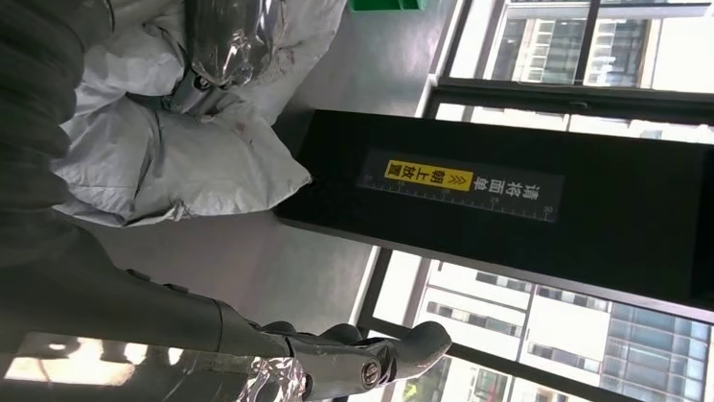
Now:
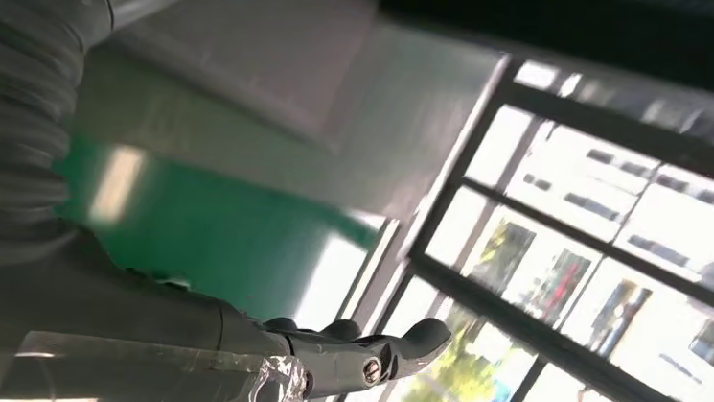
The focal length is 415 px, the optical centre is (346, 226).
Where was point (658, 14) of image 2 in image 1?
[483, 212]
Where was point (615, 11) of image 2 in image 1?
[454, 211]
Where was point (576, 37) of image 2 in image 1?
[432, 229]
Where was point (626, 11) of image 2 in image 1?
[461, 211]
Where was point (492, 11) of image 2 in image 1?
[366, 213]
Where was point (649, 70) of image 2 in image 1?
[488, 251]
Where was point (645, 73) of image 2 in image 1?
[487, 253]
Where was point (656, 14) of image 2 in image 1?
[482, 212]
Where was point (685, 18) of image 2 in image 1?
[500, 214]
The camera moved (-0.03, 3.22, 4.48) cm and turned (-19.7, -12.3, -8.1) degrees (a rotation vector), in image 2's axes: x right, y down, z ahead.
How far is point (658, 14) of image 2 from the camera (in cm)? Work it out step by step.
In image 1: (483, 212)
Lens distortion: small
Without the rotation = (483, 212) rotated by (19.7, 12.3, 8.1) degrees = (618, 83)
Disparity in y = 83 - 14 = 69 px
Pixels from centre = 83 - 226 = -143 px
Depth = (focal length × move down - pixels from centre × move ahead) / disparity = (415 × 3.22 - (-143) × 4.48) / 69 = (1336.3 - (-640.64)) / 69 = 1976.94 / 69 = 28.7 cm
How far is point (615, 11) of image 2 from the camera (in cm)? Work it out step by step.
In image 1: (454, 211)
Lens distortion: small
Without the rotation = (454, 211) rotated by (19.7, 12.3, 8.1) degrees = (582, 78)
Disparity in y = 78 - 11 = 67 px
Pixels from centre = 78 - 226 = -148 px
Depth = (focal length × move down - pixels from centre × move ahead) / disparity = (415 × 3.22 - (-148) × 4.48) / 67 = (1336.3 - (-663.04)) / 67 = 1999.34 / 67 = 29.8 cm
